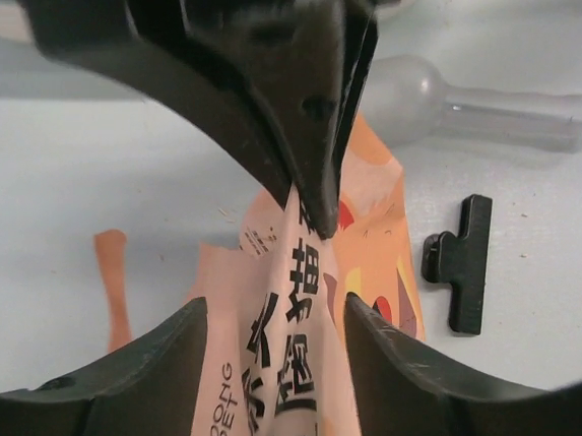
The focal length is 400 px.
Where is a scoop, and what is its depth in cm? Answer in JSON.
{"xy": [410, 102], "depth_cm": 29.0}
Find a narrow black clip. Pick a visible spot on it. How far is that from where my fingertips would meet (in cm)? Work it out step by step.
Where the fingertips would meet: pixel (274, 294), depth ≈ 14.9 cm
Narrow black clip: pixel (453, 259), depth ≈ 28.1 cm
Forward = object depth - fingertip depth = 28.1 - 14.9 = 13.2 cm
Right of the fingertips ≈ 12.5 cm
Down from the fingertips ≈ -0.9 cm
Straight-line distance = √(forward² + right² + down²) = √(13.2² + 12.5² + (-0.9)²) = 18.2 cm
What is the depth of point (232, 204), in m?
0.323
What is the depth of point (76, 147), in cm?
34.8
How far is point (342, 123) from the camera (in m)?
0.148
